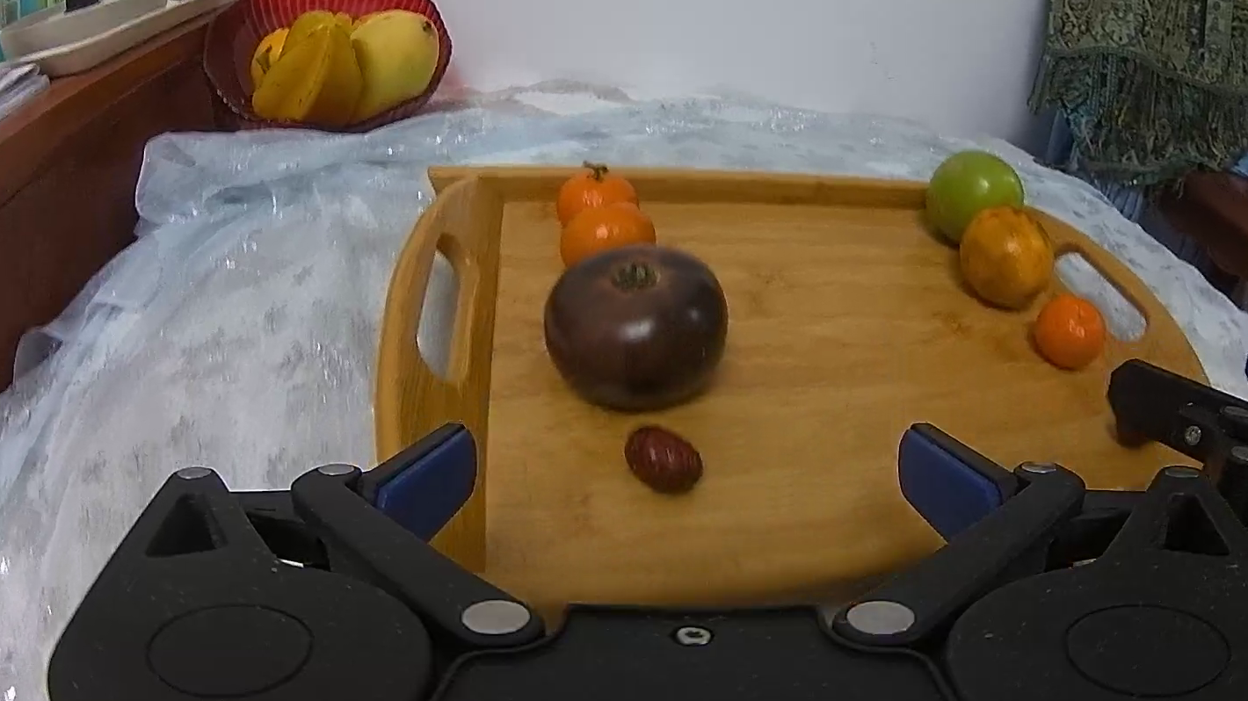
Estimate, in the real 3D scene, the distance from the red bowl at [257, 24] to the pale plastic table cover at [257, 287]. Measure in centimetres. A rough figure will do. ~32 cm
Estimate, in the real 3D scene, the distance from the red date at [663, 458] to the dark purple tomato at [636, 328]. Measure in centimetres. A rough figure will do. ~4 cm
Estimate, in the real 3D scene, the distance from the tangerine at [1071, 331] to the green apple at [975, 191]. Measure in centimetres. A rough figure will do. ~10 cm
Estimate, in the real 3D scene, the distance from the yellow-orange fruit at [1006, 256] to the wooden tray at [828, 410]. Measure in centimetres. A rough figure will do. ~13 cm
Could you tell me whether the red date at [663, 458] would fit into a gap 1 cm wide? nope
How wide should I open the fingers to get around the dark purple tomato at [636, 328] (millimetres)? ~63 mm
